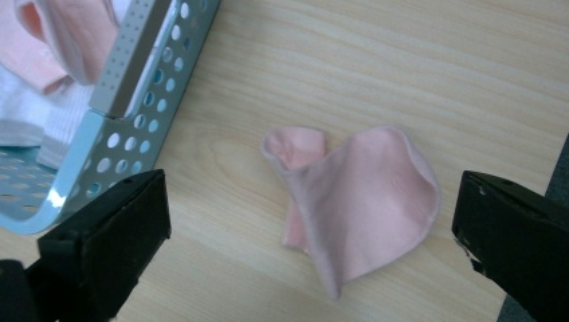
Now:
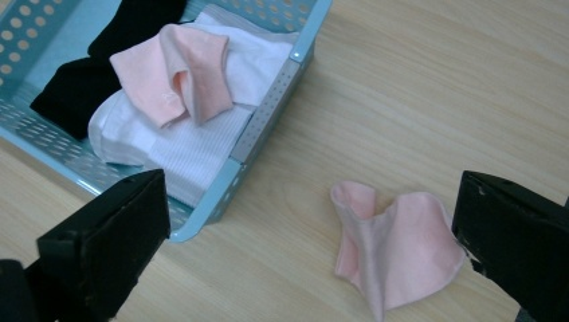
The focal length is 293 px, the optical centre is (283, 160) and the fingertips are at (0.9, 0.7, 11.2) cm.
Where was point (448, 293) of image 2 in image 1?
[427, 249]
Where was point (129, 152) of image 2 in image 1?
[24, 131]
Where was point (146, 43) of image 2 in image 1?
out of view
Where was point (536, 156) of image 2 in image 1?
[532, 58]
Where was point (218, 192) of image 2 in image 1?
[78, 160]
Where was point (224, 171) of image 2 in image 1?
[84, 129]
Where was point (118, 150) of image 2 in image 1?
[8, 130]
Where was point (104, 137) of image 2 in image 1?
out of view
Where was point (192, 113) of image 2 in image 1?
[66, 67]
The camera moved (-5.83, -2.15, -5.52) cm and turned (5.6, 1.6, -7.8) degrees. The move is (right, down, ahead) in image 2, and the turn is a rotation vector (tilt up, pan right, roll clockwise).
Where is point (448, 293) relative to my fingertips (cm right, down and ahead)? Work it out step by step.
In image 1: (427, 249)
Lens distortion: small
Without the rotation = (427, 249) rotated by (-5.6, -1.6, 7.8) degrees = (407, 299)
Shift in x = 407 - 448 = -41 px
Pixels from centre = 407 - 283 = 124 px
Depth = (focal length · move right - pixels from centre · move ahead) / shift = (293 · (-5.83) - 124 · (-5.52)) / (-41) = (-1708.19 - (-684.48)) / (-41) = -1023.71 / (-41) = 25.0 cm
Right of the camera ≈ 14.2 cm
Down from the camera ≈ 11.5 cm
Offset = (right, down, depth) - fingertips = (14.2, 11.5, 25.0) - (0.9, 0.7, 11.2) = (13.3, 10.8, 13.8) cm
Between the fingers? no
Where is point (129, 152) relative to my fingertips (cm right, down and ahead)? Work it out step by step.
In image 1: (24, 131)
Lens distortion: small
Without the rotation = (24, 131) rotated by (-5.6, -1.6, 7.8) degrees = (17, 123)
Shift in x = 17 - 129 = -112 px
Pixels from centre = 17 - 283 = -266 px
Depth = (focal length · move right - pixels from centre · move ahead) / shift = (293 · (-5.83) - (-266) · (-5.52)) / (-112) = (-1708.19 - 1468.32) / (-112) = -3176.51 / (-112) = 28.4 cm
Right of the camera ≈ -15.1 cm
Down from the camera ≈ -0.8 cm
Offset = (right, down, depth) - fingertips = (-15.1, -0.8, 28.4) - (0.9, 0.7, 11.2) = (-16.0, -1.5, 17.2) cm
Between the fingers? no
